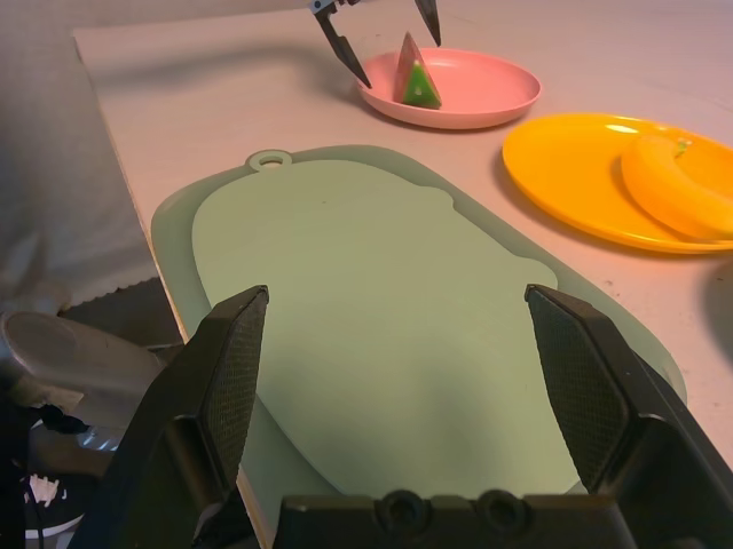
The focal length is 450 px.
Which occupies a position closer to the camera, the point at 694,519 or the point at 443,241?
the point at 694,519

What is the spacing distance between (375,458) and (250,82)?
466 mm

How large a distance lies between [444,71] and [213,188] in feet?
1.06

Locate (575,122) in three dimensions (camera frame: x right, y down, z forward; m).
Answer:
(0.195, -0.137, 0.406)

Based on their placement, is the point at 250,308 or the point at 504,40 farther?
the point at 504,40

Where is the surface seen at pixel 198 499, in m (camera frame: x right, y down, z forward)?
(-0.031, 0.043, 0.085)

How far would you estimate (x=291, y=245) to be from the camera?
0.965ft

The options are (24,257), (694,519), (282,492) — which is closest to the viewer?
(694,519)

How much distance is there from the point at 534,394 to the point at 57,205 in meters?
1.23

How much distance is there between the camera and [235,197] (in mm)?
331

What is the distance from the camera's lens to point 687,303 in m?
0.26

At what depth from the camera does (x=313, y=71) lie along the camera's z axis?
550mm

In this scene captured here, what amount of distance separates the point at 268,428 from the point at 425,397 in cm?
7.4

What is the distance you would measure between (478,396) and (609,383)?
0.447 feet

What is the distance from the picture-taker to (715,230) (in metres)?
0.28

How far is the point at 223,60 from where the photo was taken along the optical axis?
0.58 metres

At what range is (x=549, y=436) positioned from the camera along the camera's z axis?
201 millimetres

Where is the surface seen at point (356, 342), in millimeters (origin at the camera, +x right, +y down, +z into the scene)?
(-2, 36, 238)

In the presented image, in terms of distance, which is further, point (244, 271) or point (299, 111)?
point (299, 111)

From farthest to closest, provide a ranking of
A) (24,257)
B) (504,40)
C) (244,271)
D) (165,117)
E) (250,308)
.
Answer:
(24,257)
(504,40)
(165,117)
(244,271)
(250,308)

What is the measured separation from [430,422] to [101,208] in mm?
1203

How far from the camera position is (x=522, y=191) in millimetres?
332

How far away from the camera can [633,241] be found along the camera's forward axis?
28.6 cm
